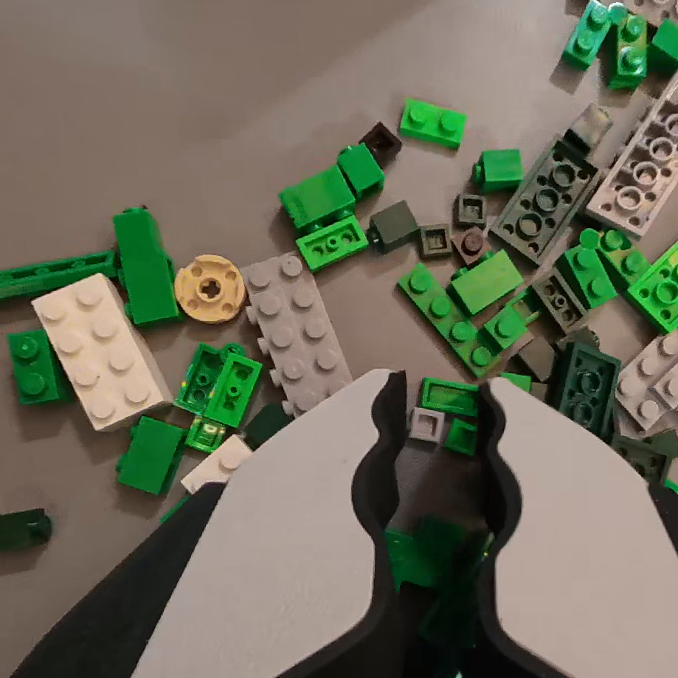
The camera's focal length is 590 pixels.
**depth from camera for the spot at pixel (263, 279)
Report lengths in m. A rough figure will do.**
Roughly 0.15 meters

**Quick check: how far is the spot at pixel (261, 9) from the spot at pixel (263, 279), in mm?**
Roughly 71 millimeters

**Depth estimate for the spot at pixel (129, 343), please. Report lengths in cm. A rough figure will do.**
Roughly 15 centimeters

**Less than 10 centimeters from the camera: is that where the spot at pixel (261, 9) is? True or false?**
False

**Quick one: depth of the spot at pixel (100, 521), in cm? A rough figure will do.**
Roughly 15 centimeters

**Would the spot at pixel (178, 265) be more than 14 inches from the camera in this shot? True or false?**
False

